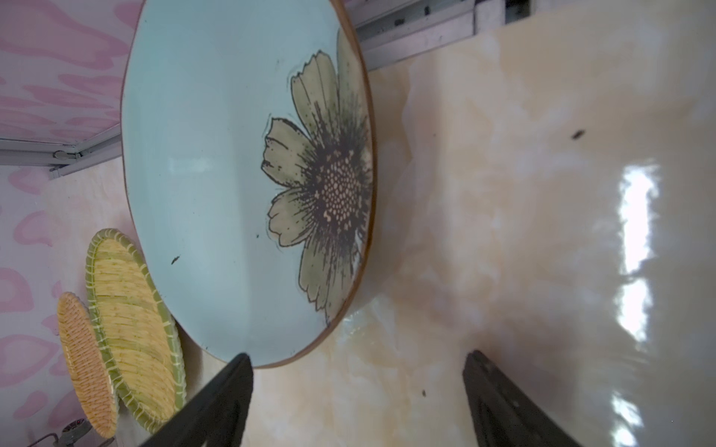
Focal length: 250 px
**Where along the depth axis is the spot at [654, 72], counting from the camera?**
66 mm

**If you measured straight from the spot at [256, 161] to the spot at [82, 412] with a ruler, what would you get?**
649 mm

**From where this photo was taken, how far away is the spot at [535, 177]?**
81 mm

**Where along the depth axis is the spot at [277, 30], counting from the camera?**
106 mm

